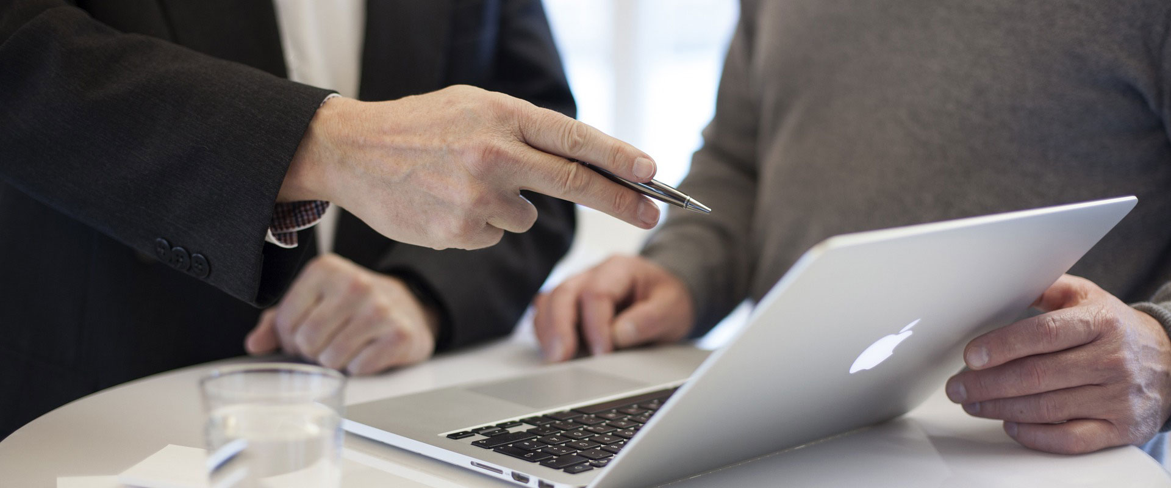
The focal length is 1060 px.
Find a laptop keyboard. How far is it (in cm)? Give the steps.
Location: (569, 433)
Edge pixels: (450, 438), (670, 396)
Apparent size = sqrt((670 - 450)**2 + (438 - 396)**2) = 224 px
Actual size ~ 10.6 cm
Depth = focal length * actual size / apparent size = 1060 * 10.6 / 224 = 50.2 cm
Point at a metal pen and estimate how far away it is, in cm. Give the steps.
Location: (656, 191)
Edge pixels: (575, 159), (711, 211)
Apparent size = sqrt((711 - 575)**2 + (211 - 159)**2) = 146 px
Actual size ~ 6.9 cm
Depth = focal length * actual size / apparent size = 1060 * 6.9 / 146 = 50.1 cm
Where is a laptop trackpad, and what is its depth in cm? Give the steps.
Location: (556, 388)
Edge pixels: (468, 388), (645, 384)
Apparent size = sqrt((645 - 468)**2 + (388 - 384)**2) = 177 px
Actual size ~ 10.2 cm
Depth = focal length * actual size / apparent size = 1060 * 10.2 / 177 = 61.1 cm
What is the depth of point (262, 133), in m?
0.54
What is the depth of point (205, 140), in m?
0.55
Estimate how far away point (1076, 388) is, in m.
0.52
